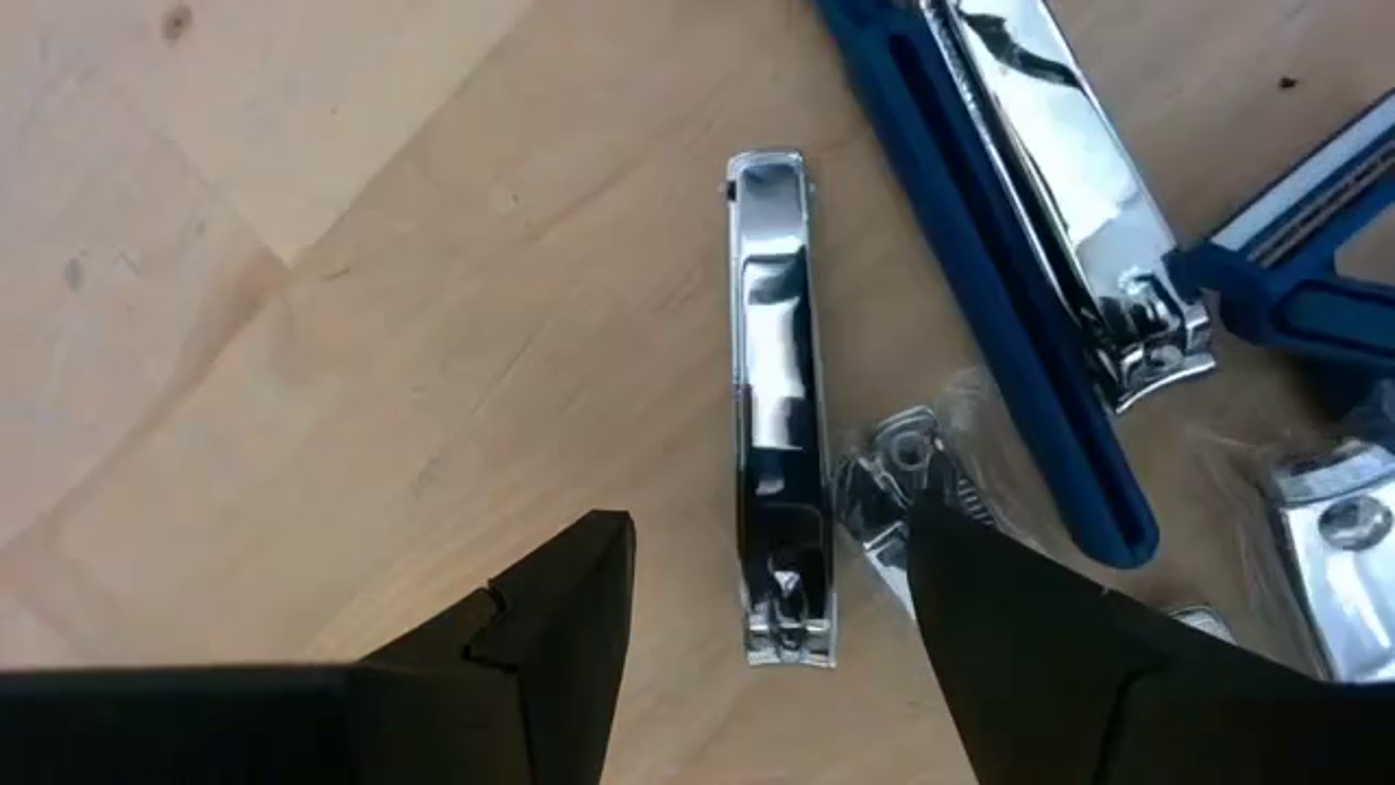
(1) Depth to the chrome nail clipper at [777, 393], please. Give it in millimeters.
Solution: About 104 mm.
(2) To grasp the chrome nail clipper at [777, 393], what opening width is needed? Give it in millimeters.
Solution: About 13 mm.
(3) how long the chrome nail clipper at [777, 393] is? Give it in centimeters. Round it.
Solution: About 8 cm.
